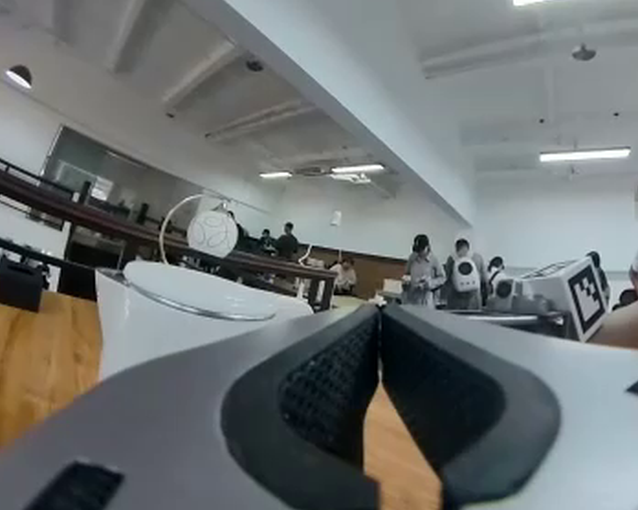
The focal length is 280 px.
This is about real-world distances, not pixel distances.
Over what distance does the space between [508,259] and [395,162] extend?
9.955ft

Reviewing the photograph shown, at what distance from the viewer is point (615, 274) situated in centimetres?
292.2

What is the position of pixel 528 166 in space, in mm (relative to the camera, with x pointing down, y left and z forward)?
(-1324, -3536, 3679)

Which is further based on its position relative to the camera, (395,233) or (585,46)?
(395,233)

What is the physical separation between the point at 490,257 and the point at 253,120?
5088 mm

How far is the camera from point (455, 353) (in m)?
0.076

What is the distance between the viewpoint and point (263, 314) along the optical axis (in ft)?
0.714

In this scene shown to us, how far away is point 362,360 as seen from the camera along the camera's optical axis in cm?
10.4

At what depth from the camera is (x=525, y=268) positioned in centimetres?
387.4

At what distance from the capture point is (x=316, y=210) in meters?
6.424

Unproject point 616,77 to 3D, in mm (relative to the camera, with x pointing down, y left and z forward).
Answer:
(-1773, -3393, 1592)

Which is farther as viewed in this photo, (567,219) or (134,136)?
(134,136)

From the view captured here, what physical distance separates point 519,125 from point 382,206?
10.075ft

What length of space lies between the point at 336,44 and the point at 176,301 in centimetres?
214.6

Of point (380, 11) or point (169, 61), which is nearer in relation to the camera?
point (380, 11)

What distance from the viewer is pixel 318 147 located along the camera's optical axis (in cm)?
553.3

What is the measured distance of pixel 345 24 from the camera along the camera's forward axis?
5.495 ft

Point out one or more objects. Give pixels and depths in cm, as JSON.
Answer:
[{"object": "kettle", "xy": [175, 320], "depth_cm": 17.6}]
